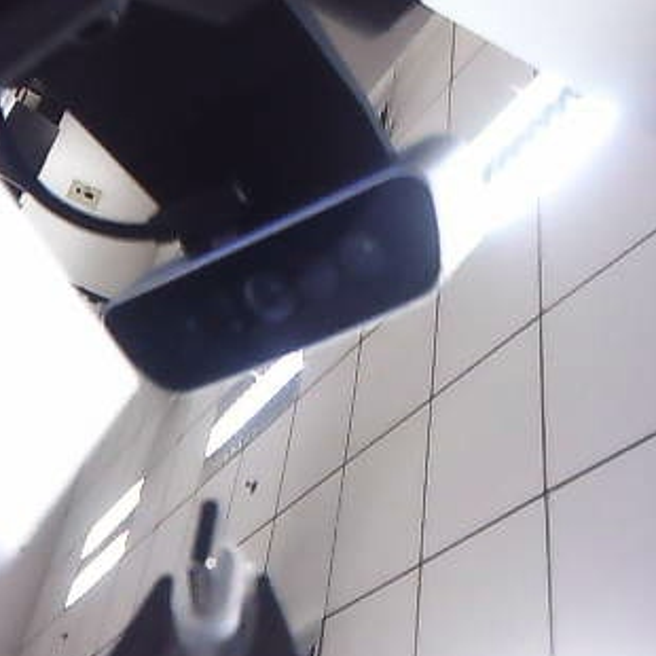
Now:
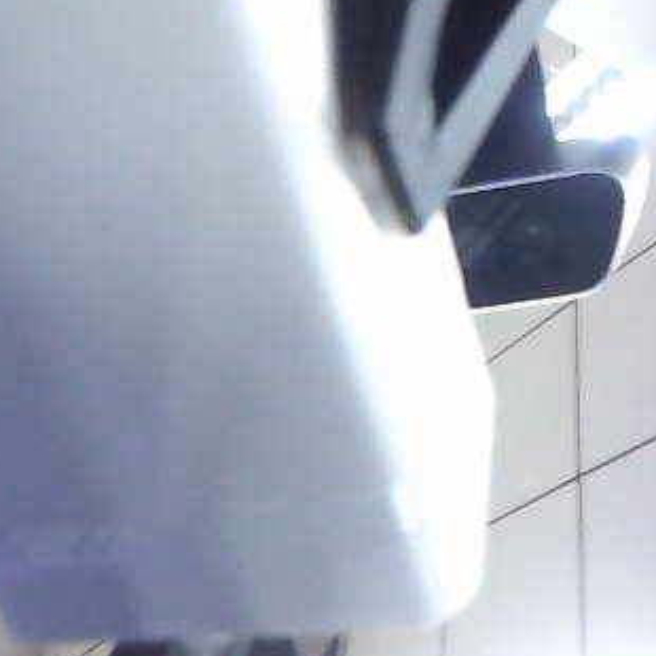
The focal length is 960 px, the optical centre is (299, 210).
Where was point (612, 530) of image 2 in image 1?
[579, 545]
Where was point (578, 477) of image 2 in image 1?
[545, 493]
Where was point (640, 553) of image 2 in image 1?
[606, 568]
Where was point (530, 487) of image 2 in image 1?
[498, 504]
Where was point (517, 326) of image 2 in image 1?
[483, 344]
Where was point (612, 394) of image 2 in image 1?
[577, 410]
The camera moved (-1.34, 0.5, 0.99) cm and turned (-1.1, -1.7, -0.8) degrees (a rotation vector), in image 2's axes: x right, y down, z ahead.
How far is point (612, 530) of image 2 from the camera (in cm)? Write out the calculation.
In image 1: (579, 545)
Lens distortion: small
Without the rotation = (579, 545) rotated by (1.1, 1.7, 0.8) degrees = (604, 531)
Disparity in x = 604 - 612 = -8 px, too small to triangulate
Depth by eye ≈ 197.4 cm
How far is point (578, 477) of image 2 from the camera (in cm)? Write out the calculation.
In image 1: (545, 493)
Lens distortion: small
Without the rotation = (545, 493) rotated by (1.1, 1.7, 0.8) degrees = (570, 479)
Disparity in x = 570 - 578 = -8 px, too small to triangulate
Depth by eye ≈ 212.7 cm
